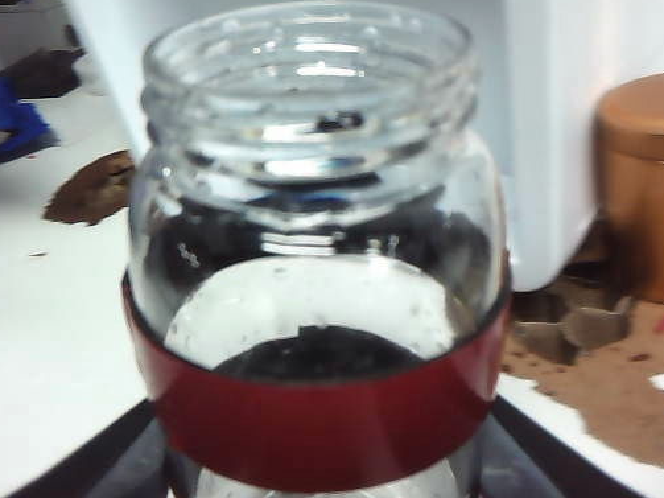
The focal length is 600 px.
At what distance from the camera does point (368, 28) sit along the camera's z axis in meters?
0.092

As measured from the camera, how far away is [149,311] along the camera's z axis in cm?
8.1

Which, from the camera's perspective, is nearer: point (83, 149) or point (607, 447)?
point (607, 447)

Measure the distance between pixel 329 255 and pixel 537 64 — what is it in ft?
0.399

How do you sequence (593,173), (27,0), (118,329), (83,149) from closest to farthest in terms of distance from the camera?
1. (593,173)
2. (118,329)
3. (83,149)
4. (27,0)

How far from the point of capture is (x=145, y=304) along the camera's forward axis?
82 mm

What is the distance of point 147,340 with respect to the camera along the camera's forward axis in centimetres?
7.9

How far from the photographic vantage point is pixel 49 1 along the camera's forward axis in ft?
4.982

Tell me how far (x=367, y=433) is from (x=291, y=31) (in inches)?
2.39

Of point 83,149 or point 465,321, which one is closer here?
point 465,321

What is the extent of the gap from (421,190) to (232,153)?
2.4 centimetres

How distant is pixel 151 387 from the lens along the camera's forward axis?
84 millimetres

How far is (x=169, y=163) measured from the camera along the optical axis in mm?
80

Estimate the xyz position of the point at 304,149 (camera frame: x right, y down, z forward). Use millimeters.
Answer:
(-3, -12, 72)

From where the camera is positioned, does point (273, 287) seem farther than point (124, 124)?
No

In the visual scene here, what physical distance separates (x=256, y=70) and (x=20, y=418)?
0.628ft

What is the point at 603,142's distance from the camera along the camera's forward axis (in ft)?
0.649

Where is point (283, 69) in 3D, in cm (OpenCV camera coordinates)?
(-0.8, -2.8, 9.2)

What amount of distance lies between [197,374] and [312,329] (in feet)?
0.050

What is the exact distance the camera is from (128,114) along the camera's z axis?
0.329 metres

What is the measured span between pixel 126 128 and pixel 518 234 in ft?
0.750

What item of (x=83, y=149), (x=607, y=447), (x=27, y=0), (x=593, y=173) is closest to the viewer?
(x=607, y=447)

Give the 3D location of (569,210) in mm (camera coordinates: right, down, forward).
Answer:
(79, -13, 203)
